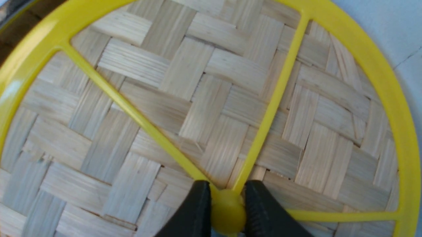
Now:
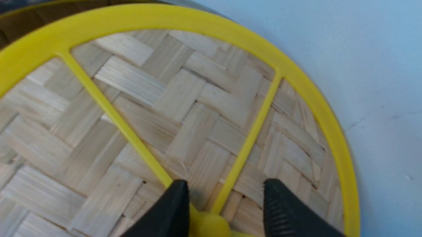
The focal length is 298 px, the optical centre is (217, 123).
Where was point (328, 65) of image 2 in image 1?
out of view
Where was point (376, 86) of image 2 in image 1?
out of view
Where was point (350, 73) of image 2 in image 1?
out of view
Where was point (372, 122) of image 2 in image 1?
out of view
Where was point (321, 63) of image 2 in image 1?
out of view
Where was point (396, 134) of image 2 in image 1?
out of view
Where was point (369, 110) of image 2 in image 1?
out of view
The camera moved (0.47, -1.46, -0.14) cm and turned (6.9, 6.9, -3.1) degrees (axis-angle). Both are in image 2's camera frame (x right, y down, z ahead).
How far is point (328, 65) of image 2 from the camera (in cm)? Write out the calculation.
Same point in image 1: out of view, so can't triangulate
Depth by eye ≈ 17.2 cm
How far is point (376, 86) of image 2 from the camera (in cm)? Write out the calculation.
Same point in image 1: out of view, so can't triangulate
Depth by eye ≈ 15.2 cm
